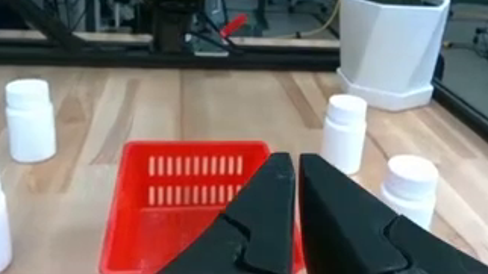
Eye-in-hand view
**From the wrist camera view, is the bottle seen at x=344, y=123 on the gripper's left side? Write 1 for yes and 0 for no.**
0

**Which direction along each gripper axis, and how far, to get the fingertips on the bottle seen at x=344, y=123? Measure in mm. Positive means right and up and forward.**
(68, -129, 327)

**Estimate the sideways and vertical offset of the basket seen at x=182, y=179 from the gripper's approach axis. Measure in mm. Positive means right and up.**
(-73, -147)

